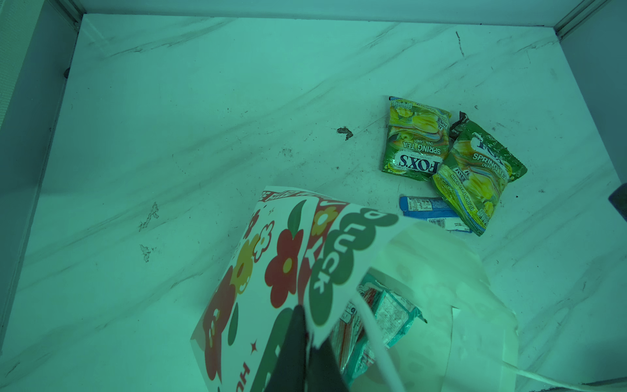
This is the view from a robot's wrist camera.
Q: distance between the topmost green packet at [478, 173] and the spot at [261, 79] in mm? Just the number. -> 440
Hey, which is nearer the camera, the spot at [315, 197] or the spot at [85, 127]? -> spot at [315, 197]
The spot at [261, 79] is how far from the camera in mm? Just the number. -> 452
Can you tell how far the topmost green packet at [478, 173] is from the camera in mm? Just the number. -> 383
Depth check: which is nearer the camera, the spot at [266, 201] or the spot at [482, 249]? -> spot at [266, 201]
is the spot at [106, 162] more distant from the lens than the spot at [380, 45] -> nope
